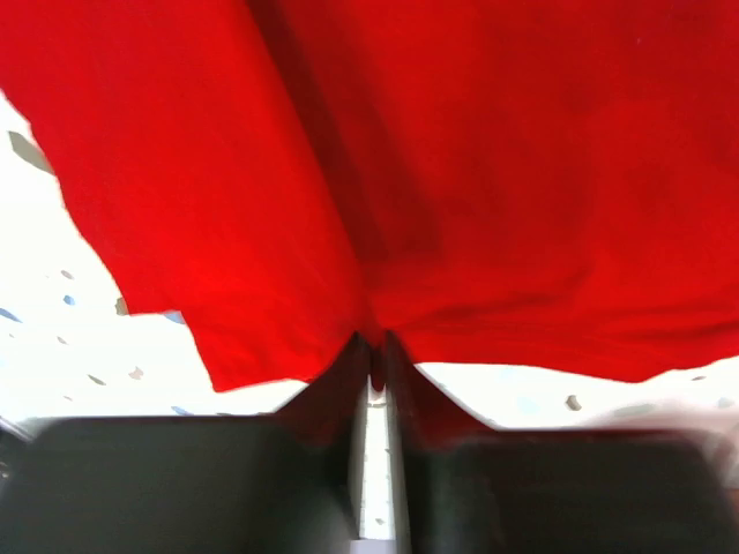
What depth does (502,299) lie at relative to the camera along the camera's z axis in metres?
0.175

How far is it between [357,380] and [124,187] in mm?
121

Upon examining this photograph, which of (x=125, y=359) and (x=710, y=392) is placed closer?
(x=710, y=392)

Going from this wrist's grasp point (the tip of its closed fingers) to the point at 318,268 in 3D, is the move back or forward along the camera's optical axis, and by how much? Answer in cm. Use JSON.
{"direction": "forward", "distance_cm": 2.4}

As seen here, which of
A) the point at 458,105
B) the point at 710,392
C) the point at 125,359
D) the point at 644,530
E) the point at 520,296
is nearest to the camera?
the point at 644,530

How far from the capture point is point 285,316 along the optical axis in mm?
198

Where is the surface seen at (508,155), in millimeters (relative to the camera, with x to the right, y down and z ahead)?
(39, -39, 136)

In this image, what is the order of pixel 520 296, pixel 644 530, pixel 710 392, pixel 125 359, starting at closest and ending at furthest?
pixel 644 530 < pixel 520 296 < pixel 710 392 < pixel 125 359

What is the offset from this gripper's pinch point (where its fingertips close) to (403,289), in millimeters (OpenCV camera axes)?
(11, -16, 25)

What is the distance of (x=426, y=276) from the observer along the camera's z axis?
171 mm

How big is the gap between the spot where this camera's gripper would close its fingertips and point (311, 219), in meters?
0.047

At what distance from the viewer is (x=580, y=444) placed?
0.033m

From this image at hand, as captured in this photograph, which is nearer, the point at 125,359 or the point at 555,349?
the point at 555,349

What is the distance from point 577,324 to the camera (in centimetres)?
17.9

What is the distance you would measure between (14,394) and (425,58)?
0.356 metres

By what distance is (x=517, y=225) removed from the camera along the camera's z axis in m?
0.152

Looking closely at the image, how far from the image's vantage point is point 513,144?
0.437ft

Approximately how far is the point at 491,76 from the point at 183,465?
0.121 m

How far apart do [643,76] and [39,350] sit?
32.1cm

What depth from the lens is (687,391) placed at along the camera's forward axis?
20.2 cm

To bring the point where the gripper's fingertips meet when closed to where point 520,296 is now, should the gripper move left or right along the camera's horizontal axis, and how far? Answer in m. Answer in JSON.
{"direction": "right", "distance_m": 0.055}

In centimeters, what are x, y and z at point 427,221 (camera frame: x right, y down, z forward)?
(1.7, -2.2, 15.6)

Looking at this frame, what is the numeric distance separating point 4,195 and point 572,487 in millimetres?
231

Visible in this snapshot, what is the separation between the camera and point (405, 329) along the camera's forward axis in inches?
7.61

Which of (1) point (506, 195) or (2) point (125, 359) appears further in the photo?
(2) point (125, 359)

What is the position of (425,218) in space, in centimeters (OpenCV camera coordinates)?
(1.6, -2.2, 15.6)

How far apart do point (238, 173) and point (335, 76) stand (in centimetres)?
4.8
